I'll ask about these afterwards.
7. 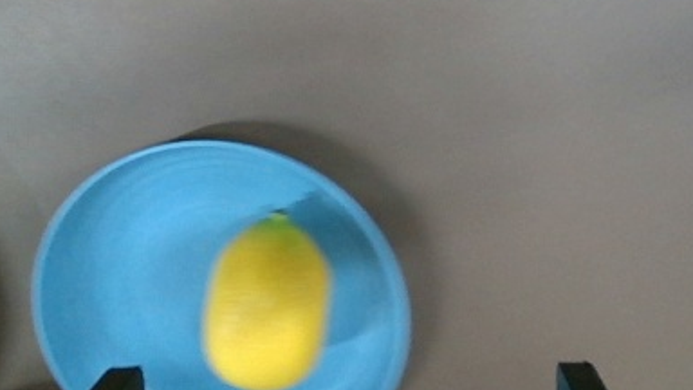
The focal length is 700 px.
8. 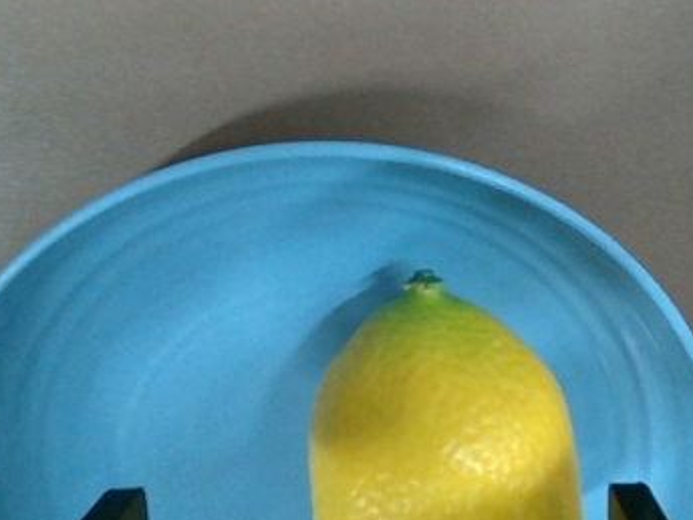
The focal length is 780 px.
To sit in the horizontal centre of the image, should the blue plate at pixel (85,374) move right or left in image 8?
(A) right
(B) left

A

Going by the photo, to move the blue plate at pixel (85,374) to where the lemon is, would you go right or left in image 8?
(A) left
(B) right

B

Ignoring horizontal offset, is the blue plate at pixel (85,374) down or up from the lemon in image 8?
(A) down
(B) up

B

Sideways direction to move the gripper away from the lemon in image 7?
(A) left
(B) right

B

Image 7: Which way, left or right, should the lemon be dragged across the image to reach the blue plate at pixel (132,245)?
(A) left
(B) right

A

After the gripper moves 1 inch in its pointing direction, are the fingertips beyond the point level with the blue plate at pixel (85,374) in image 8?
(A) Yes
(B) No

B

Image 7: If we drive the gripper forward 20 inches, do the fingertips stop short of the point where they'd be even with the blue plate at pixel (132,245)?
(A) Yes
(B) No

B

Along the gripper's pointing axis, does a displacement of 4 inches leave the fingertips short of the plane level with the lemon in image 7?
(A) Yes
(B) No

A

